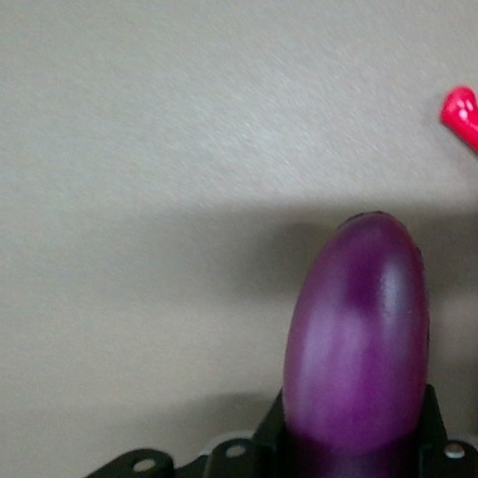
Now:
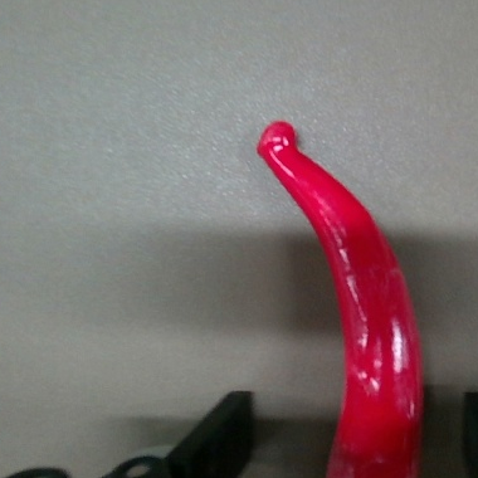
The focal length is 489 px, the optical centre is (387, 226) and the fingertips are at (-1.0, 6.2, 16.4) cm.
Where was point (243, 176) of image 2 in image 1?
[430, 144]
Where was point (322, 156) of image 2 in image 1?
out of view
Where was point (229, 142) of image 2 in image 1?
[413, 112]
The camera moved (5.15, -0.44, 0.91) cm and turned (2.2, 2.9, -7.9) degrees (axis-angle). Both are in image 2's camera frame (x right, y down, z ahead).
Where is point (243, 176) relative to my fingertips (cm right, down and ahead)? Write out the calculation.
Same point in image 1: (430, 144)
Lens distortion: small
Corrected for the turn = (430, 144) rotated by (-2.2, -2.9, 7.9) degrees = (415, 168)
Parallax in x = 415 - 243 = 172 px
Pixels from centre = 415 - 387 = 28 px
Depth = (focal length * move right - pixels from centre * move ahead) / parallax = (489 * 5.15 - 28 * 0.91) / 172 = (2518.35 - 25.48) / 172 = 2492.87 / 172 = 14.5 cm
Right of the camera = (x - centre x) * depth / focal length = (243 - 387) * 14.5 / 489 = -4.3 cm
Down from the camera = (y - centre y) * depth / focal length = (176 - 226) * 14.5 / 489 = -1.5 cm
From the fingertips = (right, down, depth) - fingertips = (-4.3, -1.5, 14.5) - (-1.0, 6.2, 16.4) = (-3.3, -7.7, -1.9) cm
If I closed now, would that point be between the fingertips? no
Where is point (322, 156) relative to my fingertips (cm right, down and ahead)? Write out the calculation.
Same point in image 1: out of view, so can't triangulate
Estimated depth: about 14.8 cm
Right of the camera = (x - centre x) * depth / focal length = (322 - 387) * 14.8 / 489 = -2.0 cm
Down from the camera = (y - centre y) * depth / focal length = (156 - 226) * 14.8 / 489 = -2.1 cm
From the fingertips = (right, down, depth) - fingertips = (-2.0, -2.1, 14.8) - (-1.0, 6.2, 16.4) = (-1.0, -8.3, -1.6) cm
If I closed now, would that point be between the fingertips? no
